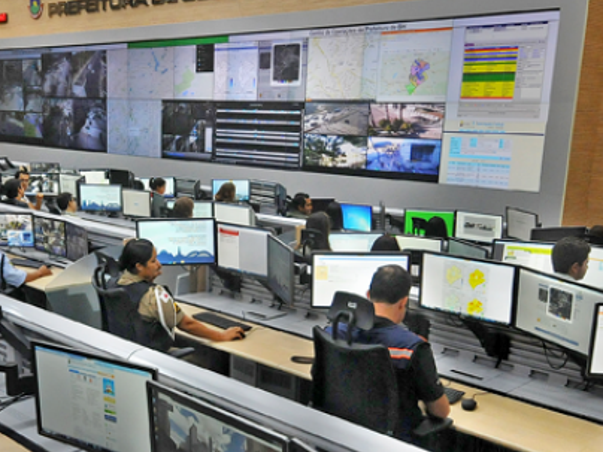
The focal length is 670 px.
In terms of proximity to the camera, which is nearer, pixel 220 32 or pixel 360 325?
pixel 360 325

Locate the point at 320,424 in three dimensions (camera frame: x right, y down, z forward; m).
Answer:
(0.05, 0.53, 1.84)

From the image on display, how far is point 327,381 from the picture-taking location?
2898 mm

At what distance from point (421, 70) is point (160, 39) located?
4.88 metres

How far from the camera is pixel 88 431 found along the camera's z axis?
7.00ft

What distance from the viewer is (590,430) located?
305 cm

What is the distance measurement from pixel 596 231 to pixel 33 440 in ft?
16.2

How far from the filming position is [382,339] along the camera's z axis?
2.94 metres

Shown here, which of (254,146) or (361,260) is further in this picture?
(254,146)

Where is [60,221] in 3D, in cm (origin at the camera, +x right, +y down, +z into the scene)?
(-195, -4, 524)

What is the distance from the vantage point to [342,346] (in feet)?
9.10

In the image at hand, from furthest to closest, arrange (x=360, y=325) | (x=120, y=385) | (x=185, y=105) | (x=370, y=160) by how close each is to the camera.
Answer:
1. (x=185, y=105)
2. (x=370, y=160)
3. (x=360, y=325)
4. (x=120, y=385)

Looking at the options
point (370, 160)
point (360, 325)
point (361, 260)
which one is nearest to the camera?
point (360, 325)

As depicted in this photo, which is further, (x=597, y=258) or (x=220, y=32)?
(x=220, y=32)

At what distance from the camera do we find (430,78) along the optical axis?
8872 millimetres

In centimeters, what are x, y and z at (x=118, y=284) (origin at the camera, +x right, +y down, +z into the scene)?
(-101, 32, 363)

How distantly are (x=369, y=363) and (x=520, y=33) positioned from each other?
6462 millimetres

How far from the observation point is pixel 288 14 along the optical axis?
32.6ft

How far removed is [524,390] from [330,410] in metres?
1.12

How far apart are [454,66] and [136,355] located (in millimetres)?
7332

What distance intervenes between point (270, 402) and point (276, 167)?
8496mm

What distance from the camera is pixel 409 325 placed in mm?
3906

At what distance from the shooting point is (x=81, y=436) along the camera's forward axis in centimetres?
216
